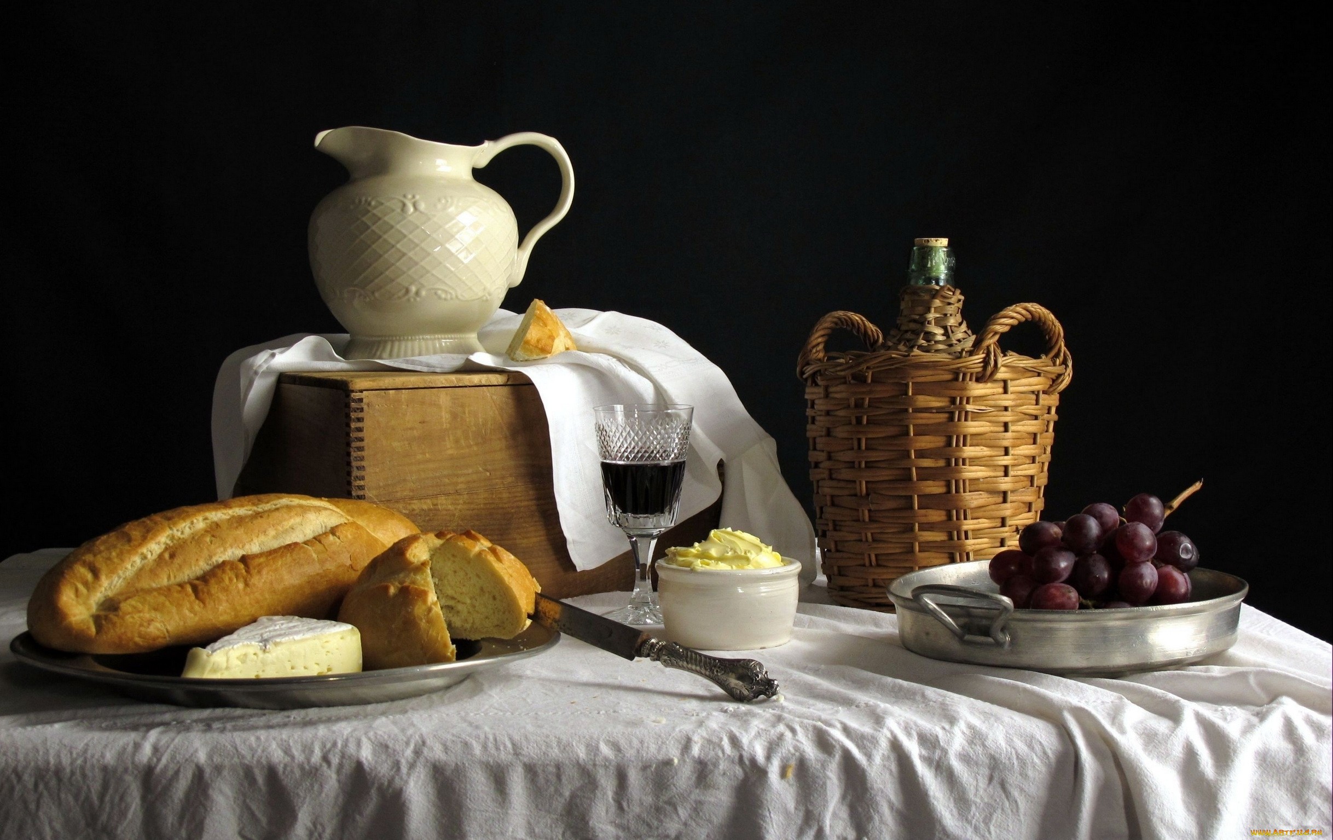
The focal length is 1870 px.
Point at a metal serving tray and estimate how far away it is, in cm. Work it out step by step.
Pixel: (282, 691)
Opposite edges: (22, 659), (557, 639)
Span in pixels = √((557 − 22)² + (659 − 639)²) = 535 px
Real span ≈ 32.3 cm
Depth = focal length × real span ÷ span in pixels = 1870 × 32.3 ÷ 535 = 112.9 cm
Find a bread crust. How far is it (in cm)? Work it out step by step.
Pixel: (209, 571)
Opposite edges: (28, 616), (415, 526)
Span in pixels = √((415 − 28)² + (616 − 526)²) = 397 px
Real span ≈ 25.1 cm
Depth = focal length × real span ÷ span in pixels = 1870 × 25.1 ÷ 397 = 118.2 cm
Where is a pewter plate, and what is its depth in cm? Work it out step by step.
Pixel: (1060, 630)
Opposite edges: (900, 619), (1236, 632)
Span in pixels = √((1236 − 900)² + (632 − 619)²) = 336 px
Real span ≈ 21.6 cm
Depth = focal length × real span ÷ span in pixels = 1870 × 21.6 ÷ 336 = 120.2 cm
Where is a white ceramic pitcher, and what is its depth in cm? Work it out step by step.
Pixel: (419, 240)
Opposite edges: (344, 355), (517, 133)
Span in pixels = √((517 − 344)² + (355 − 133)²) = 281 px
Real span ≈ 23.5 cm
Depth = focal length × real span ÷ span in pixels = 1870 × 23.5 ÷ 281 = 156.4 cm
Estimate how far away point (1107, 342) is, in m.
2.05
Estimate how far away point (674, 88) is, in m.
2.06
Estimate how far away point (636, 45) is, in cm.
205.6
